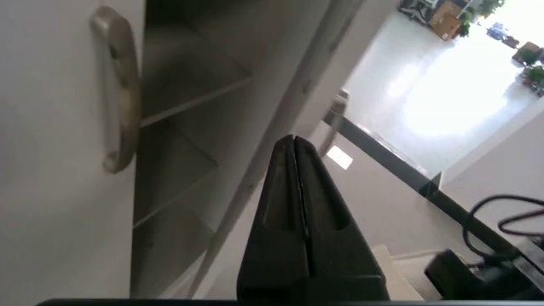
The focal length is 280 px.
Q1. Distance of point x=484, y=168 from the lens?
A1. Around 44.2 in

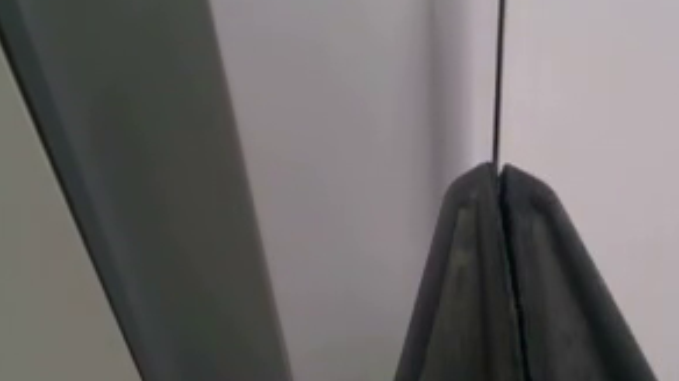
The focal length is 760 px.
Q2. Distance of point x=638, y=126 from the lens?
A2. Around 10.1 in

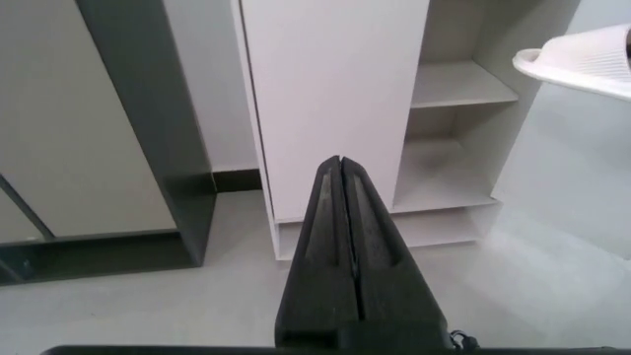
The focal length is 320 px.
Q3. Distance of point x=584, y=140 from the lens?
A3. Around 15.6 in

